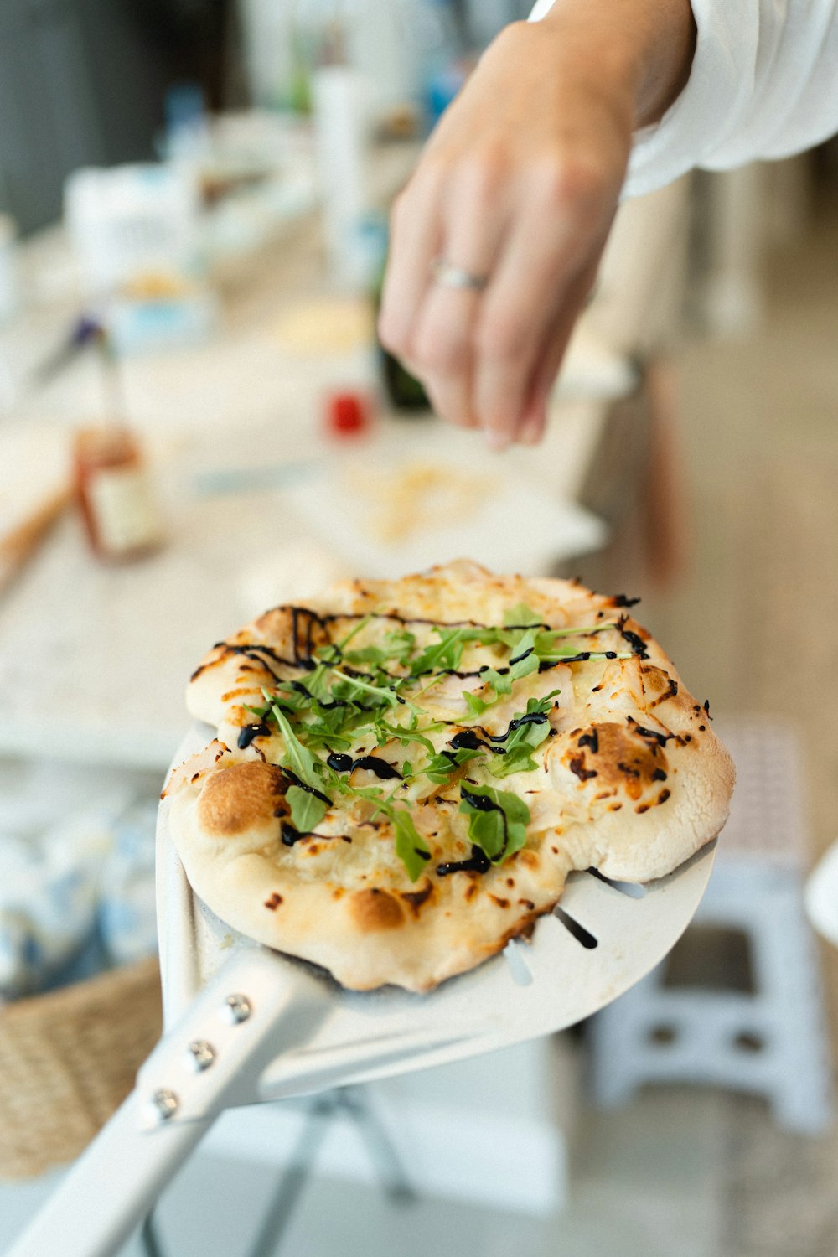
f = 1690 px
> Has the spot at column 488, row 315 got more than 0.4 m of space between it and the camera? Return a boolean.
True
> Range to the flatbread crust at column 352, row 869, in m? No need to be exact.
It's roughly 0.70 m from the lens.
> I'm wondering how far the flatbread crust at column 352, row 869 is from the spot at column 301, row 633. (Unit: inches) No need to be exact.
~5 in
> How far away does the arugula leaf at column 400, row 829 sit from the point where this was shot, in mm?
The depth is 692 mm.
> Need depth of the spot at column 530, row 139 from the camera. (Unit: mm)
698 mm or so.
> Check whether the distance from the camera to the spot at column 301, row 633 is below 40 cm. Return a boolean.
False
